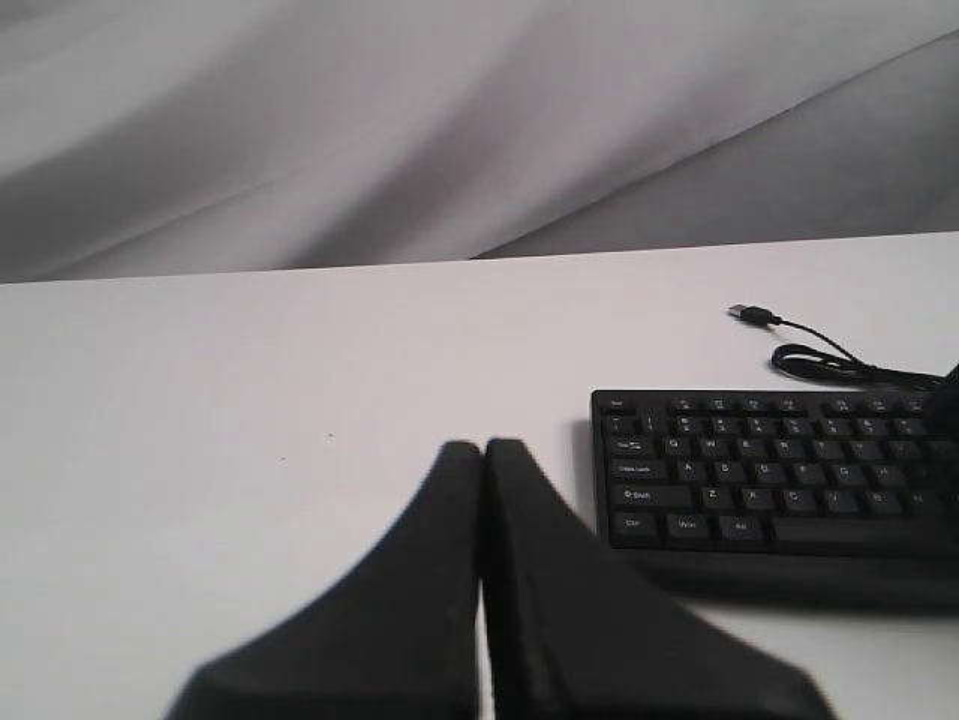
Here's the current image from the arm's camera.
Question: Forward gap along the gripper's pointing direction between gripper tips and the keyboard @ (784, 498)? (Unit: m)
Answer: 0.202

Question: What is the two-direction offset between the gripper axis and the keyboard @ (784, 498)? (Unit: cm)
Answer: right 14.5, down 12.9

